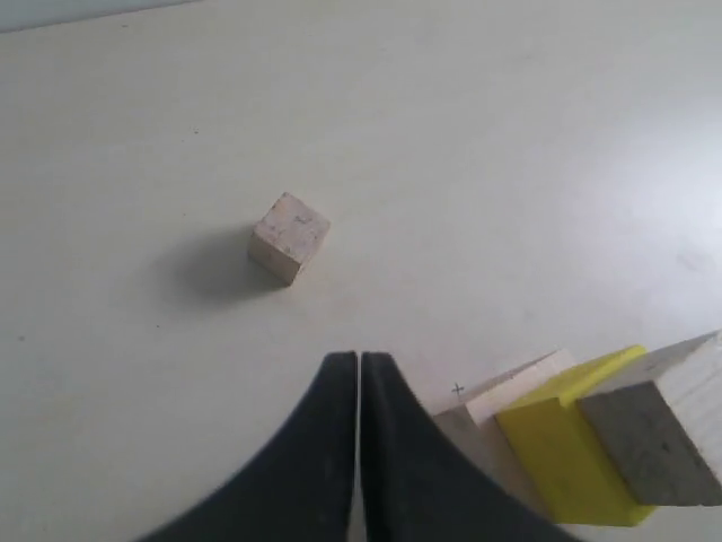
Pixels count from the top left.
the small greyish-beige cube at (289,234) depth (inches): 14
